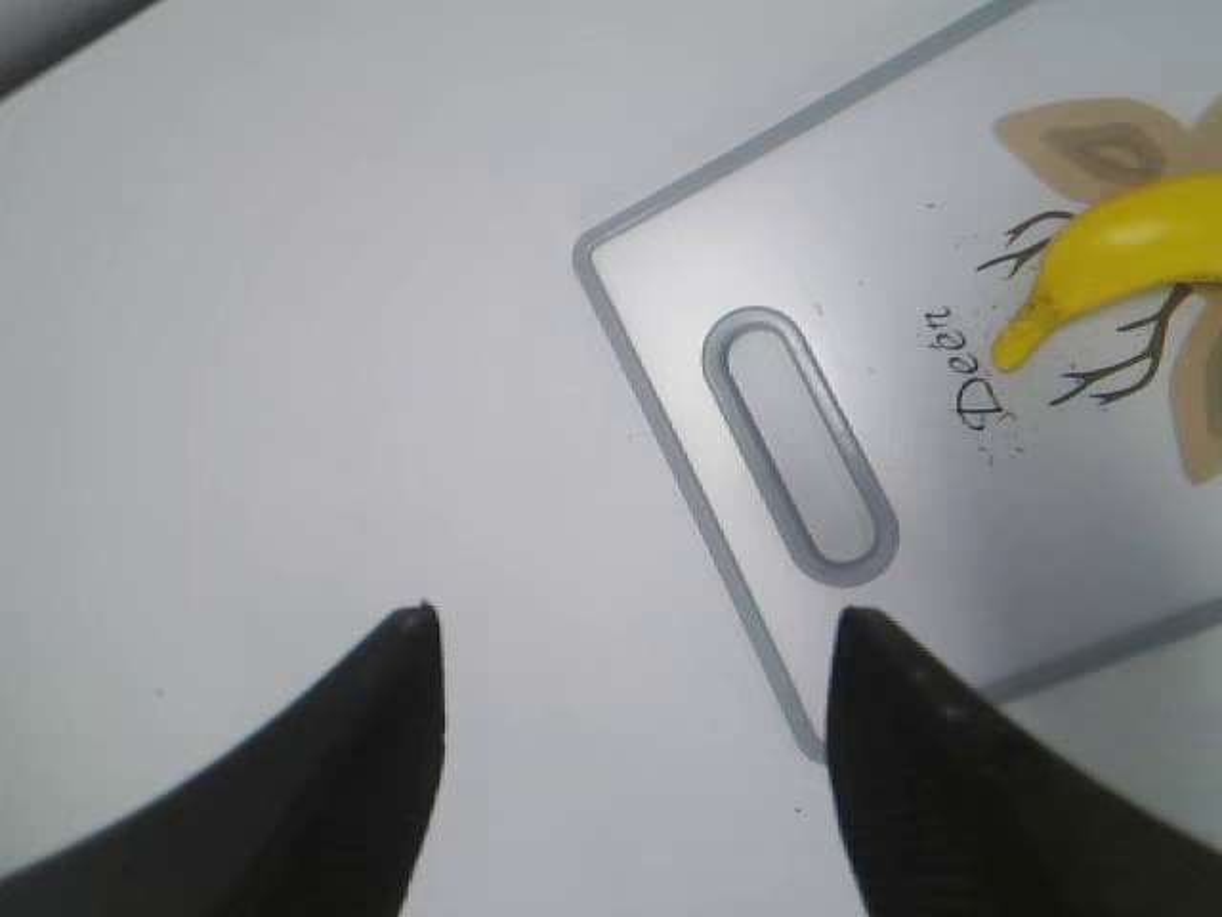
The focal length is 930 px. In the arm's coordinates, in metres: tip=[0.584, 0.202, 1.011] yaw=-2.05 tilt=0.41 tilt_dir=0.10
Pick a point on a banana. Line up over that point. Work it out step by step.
Banana: pixel (1156, 234)
Going straight down, the gripper lands at: (770, 509)
Error right in the image: about 0.117 m
Error up in the image: about 0.092 m
Image right, in the arm's axes = (cos(yaw), sin(yaw)) = (cos(-2.05), sin(-2.05)) = (-0.461, -0.887)
Image up, in the arm's axes = (-sin(yaw), cos(yaw)) = (0.887, -0.461)
Move = error right * image right + error up * image up = 0.117 * (-0.461, -0.887) + 0.092 * (0.887, -0.461) = (0.028, -0.146) m
Target = tip + move = (0.584, 0.202) + (0.028, -0.146) = (0.612, 0.056) m
Length of the move = sqrt(0.028^2 + (-0.146)^2) = 0.149 m
Lined up before the move (within 0.02 m)? 0.149 >= 0.02, so no
